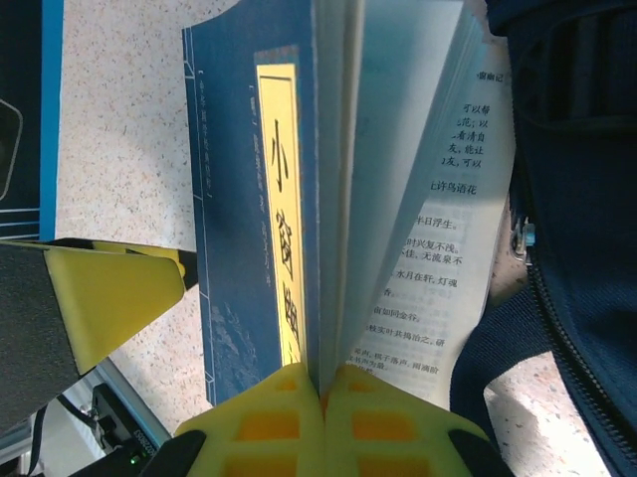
farther from camera (the spot at pixel (535, 394) vs the spot at pixel (612, 102)) - The spot at pixel (535, 394).
camera-nearest of the spot at pixel (504, 261) and the spot at pixel (319, 310) - The spot at pixel (319, 310).
closer one (the spot at pixel (508, 244), the spot at pixel (100, 439)) - The spot at pixel (508, 244).
the spot at pixel (324, 317) camera range - 82 millimetres.
Euclidean distance the spot at pixel (319, 310) to the spot at pixel (535, 394) - 120 millimetres.
the spot at pixel (324, 317) ↔ the spot at pixel (100, 439) distance - 445 millimetres.
